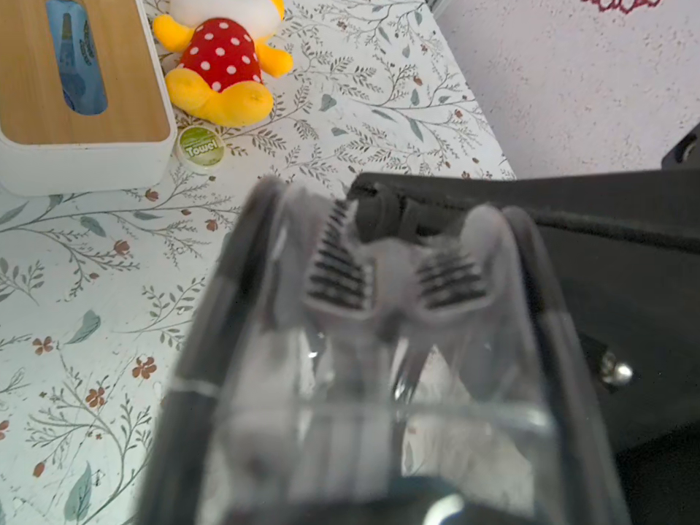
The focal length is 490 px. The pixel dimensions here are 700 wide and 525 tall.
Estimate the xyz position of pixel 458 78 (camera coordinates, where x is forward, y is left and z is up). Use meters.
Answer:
(0.714, -0.162, 0.260)

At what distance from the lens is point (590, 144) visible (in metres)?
0.664

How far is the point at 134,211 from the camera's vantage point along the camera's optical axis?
414 mm

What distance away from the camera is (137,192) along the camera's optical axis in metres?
0.421

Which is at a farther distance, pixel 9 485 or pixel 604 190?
pixel 9 485

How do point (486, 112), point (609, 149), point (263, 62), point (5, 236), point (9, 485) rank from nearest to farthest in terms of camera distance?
1. point (9, 485)
2. point (5, 236)
3. point (263, 62)
4. point (609, 149)
5. point (486, 112)

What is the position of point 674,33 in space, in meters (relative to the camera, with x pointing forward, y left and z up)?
(0.552, -0.383, 0.255)

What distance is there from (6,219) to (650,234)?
417mm

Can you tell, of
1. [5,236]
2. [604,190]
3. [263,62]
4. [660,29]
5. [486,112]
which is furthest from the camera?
[486,112]

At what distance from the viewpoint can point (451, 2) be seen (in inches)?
31.29

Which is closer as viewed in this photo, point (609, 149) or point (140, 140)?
point (140, 140)

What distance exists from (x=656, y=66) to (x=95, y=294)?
649 mm

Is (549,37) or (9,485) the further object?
(549,37)

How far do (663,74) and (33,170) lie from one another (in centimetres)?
66.2

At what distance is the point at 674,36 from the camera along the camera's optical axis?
0.553 meters

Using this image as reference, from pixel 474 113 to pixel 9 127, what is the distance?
55.8cm

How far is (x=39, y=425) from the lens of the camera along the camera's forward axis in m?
0.332

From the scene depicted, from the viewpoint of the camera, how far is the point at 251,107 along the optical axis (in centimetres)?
44.2

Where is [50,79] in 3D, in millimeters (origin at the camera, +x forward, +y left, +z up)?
(363, 221, 128)

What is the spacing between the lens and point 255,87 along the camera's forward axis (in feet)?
1.445

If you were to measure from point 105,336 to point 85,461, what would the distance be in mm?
80

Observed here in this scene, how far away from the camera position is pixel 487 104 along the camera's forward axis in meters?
0.781

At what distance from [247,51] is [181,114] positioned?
0.085 m
